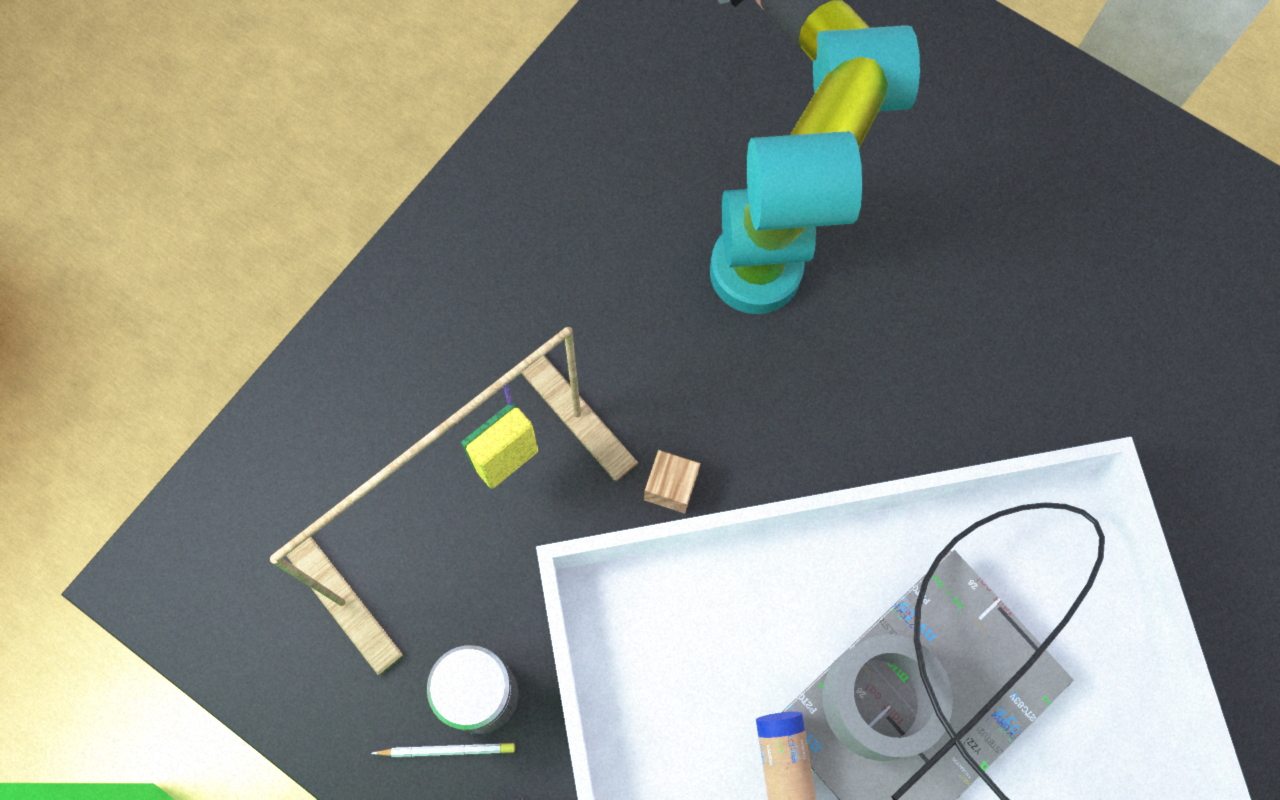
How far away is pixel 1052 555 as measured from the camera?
1.216 meters

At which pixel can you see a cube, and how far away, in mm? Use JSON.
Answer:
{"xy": [671, 481], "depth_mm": 1191}

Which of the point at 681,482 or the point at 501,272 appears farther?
the point at 501,272

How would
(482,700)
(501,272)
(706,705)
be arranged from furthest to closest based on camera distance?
(501,272) > (706,705) > (482,700)

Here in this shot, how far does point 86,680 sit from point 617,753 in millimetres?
1086

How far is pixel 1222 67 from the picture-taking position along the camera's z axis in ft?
7.255

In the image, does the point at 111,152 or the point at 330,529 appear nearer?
the point at 330,529

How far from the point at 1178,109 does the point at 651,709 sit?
0.918m

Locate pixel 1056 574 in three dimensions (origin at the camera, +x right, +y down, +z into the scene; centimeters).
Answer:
(42.5, 17.8, 121.0)

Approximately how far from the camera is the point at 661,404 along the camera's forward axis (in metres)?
1.262

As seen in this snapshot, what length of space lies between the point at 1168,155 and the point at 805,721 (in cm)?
77.8

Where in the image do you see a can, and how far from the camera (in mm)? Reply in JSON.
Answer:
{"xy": [472, 690], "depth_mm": 1061}

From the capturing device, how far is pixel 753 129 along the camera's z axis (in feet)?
4.482

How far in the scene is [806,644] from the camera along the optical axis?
1.184 metres

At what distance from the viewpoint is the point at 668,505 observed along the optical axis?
1.216 m

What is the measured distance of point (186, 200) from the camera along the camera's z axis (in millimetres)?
2091

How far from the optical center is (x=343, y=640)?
1181mm

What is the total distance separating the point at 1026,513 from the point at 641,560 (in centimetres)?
40.3

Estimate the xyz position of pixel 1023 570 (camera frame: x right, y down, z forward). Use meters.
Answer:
(0.392, 0.174, 1.211)
